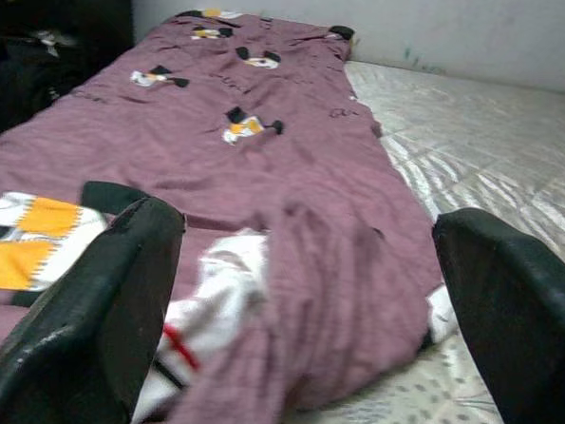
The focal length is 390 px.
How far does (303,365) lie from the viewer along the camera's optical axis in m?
0.261

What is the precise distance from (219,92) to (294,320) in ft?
2.163

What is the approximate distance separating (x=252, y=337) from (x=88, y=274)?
0.684 ft

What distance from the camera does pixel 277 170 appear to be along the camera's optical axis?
22.28 inches

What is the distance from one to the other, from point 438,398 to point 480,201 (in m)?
0.395

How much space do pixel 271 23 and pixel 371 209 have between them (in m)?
1.004

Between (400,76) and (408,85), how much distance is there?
0.097 meters

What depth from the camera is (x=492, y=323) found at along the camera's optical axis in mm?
78

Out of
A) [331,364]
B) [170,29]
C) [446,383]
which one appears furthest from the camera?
[170,29]

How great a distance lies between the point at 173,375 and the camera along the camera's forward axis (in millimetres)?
242

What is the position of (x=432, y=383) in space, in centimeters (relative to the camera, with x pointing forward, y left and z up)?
(33.8, -12.8, -14.7)

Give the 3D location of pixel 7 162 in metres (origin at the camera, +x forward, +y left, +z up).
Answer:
(0.510, 0.362, 0.066)

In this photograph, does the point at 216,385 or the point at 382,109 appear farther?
the point at 382,109

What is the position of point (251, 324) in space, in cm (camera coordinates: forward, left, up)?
(26.6, 2.1, -7.6)

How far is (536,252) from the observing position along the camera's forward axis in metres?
0.071

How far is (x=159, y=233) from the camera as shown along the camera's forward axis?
0.083m

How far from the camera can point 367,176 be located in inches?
22.25

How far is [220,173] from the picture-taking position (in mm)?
535

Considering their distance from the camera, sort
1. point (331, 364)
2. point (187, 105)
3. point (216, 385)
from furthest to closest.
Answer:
point (187, 105) > point (331, 364) > point (216, 385)

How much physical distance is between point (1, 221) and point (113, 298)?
0.435m

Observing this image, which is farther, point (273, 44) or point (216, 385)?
point (273, 44)

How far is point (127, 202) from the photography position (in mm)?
453

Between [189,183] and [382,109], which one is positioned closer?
[189,183]
